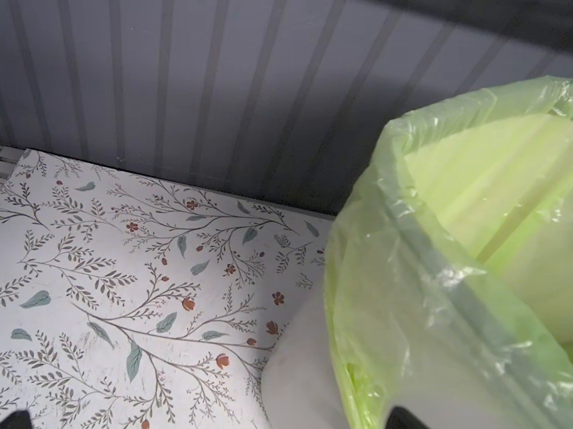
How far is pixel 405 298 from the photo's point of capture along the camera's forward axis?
0.479ft

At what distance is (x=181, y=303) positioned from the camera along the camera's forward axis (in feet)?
1.350

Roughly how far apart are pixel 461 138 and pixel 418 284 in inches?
5.41

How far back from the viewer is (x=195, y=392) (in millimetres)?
359

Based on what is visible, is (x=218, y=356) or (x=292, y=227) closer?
(x=218, y=356)

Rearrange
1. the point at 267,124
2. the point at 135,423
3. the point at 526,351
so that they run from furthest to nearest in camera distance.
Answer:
the point at 267,124
the point at 135,423
the point at 526,351

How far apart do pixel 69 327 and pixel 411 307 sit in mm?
356

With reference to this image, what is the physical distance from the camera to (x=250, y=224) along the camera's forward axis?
0.517 m

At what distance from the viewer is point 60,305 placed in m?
0.354

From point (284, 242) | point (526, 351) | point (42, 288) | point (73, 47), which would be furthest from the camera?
point (284, 242)

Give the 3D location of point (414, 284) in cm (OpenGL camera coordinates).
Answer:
(4.5, -2.5, -14.4)

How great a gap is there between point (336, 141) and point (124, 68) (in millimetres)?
287

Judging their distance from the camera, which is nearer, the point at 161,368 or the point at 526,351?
the point at 526,351

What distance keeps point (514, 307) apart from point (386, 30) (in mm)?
336

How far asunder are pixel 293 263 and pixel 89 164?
326 mm

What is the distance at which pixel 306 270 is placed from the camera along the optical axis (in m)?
0.504

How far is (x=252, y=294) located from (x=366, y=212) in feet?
1.046

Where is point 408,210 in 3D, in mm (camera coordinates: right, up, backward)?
(45, 1, -154)

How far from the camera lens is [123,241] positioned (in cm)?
42.9

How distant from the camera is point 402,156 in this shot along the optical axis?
177 millimetres

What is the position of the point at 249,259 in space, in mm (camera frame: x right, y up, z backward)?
(-52, -58, -481)

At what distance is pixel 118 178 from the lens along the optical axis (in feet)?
1.585

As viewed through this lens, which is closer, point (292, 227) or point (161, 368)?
point (161, 368)
